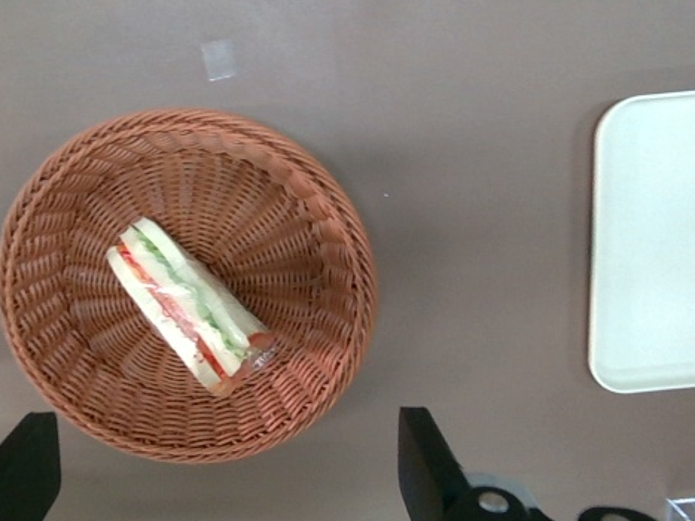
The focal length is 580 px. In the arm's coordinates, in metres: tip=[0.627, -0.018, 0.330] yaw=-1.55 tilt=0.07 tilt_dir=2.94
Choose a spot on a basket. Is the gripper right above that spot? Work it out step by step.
Basket: pixel (70, 332)
Spot straight below the gripper: (256, 180)
Error right in the image ~ -0.164 m
Error up in the image ~ -0.132 m
Image right, in the arm's axes = (cos(yaw), sin(yaw)) = (cos(-1.55), sin(-1.55)) = (0.021, -1.000)
Image up, in the arm's axes = (-sin(yaw), cos(yaw)) = (1.000, 0.021)
Move = error right * image right + error up * image up = -0.164 * (0.021, -1.000) + (-0.132) * (1.000, 0.021) = (-0.135, 0.161) m
Goal = tip + move = (0.627, -0.018) + (-0.135, 0.161) = (0.492, 0.143) m
Length of the move = sqrt((-0.135)**2 + 0.161**2) = 0.210 m
Lined up (within 0.02 m)? 0.210 >= 0.02, so no
